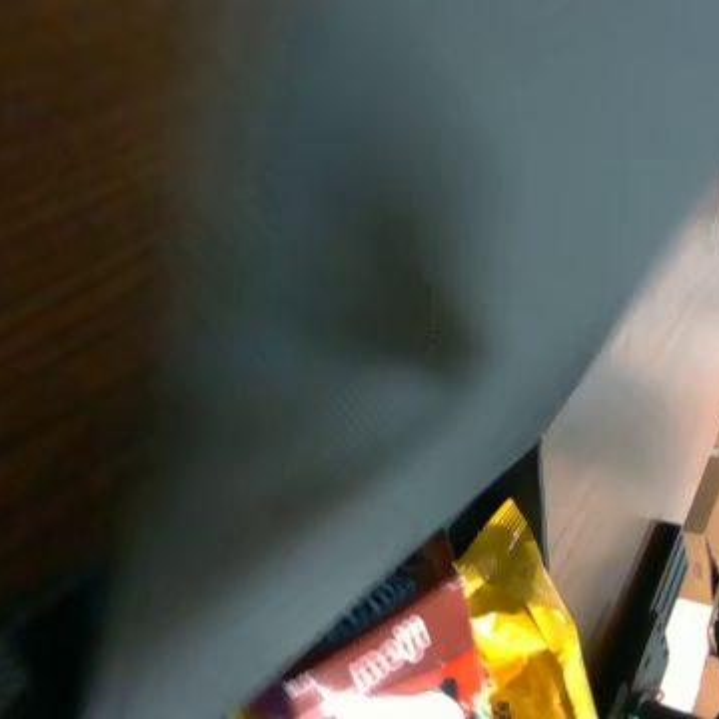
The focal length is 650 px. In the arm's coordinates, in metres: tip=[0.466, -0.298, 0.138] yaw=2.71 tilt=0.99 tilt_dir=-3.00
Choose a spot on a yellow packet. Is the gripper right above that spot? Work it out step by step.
Yellow packet: at (522, 622)
Going straight down, the gripper lands at: (16, 478)
Error right in the picture ≈ 0.123 m
Error up in the picture ≈ -0.054 m
Picture right, in the arm's axes = (cos(yaw), sin(yaw)) = (cos(2.71), sin(2.71)) = (-0.908, 0.418)
Picture up, in the arm's axes = (-sin(yaw), cos(yaw)) = (-0.418, -0.908)
Move = error right × picture right + error up × picture up = 0.123 × (-0.908, 0.418) + (-0.054) × (-0.418, -0.908) = (-0.089, 0.100) m
Target = tip + move = (0.466, -0.298) + (-0.089, 0.100) = (0.377, -0.198) m
Length of the move = √((-0.089)² + 0.100²) = 0.134 m
Lined up (within 0.02 m)? 0.134 ≥ 0.02, so no
